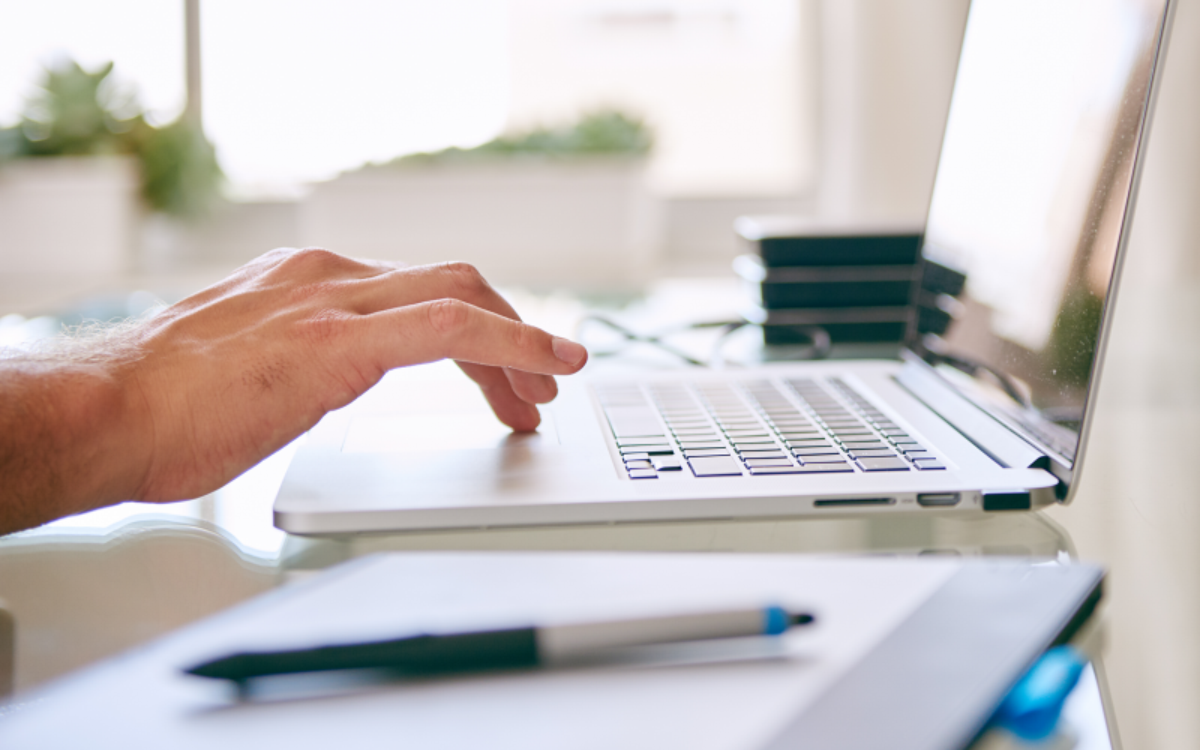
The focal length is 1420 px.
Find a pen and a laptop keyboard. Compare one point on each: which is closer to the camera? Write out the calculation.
Pen: pixel (504, 647), depth ≈ 34.5 cm
Laptop keyboard: pixel (756, 429), depth ≈ 49.5 cm
Compare the depths: 34.5 < 49.5
Closer to the camera: pen
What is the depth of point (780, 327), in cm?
73.9
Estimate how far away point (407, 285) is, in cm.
51.0
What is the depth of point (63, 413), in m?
0.441
